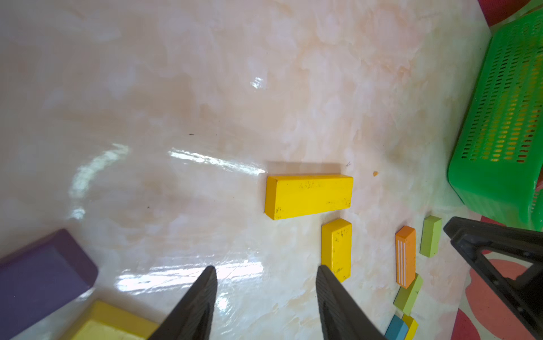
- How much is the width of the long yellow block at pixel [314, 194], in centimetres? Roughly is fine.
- About 3 cm.
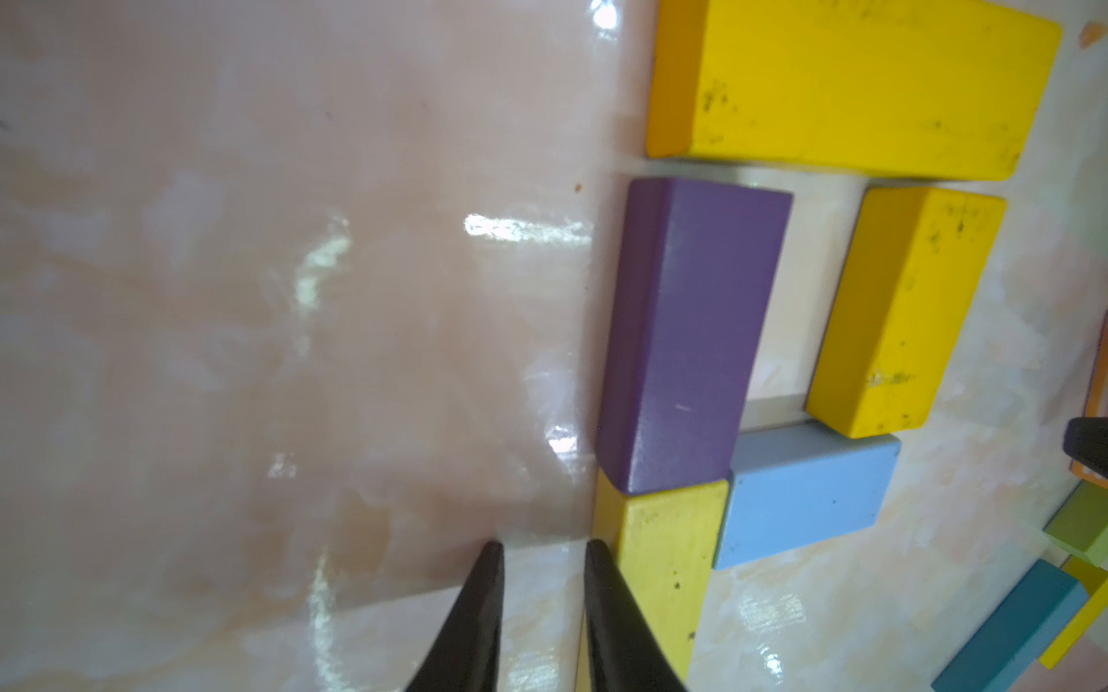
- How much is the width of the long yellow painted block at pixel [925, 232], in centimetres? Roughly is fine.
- About 3 cm.
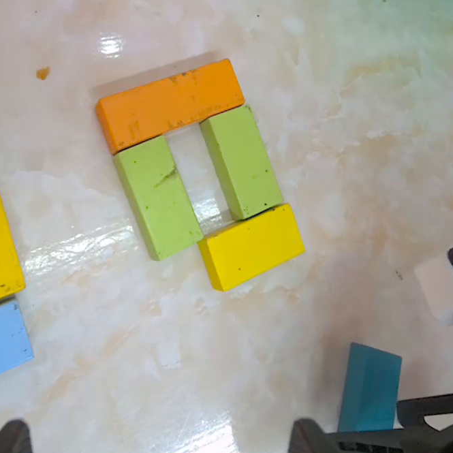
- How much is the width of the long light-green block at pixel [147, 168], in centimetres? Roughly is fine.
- About 3 cm.
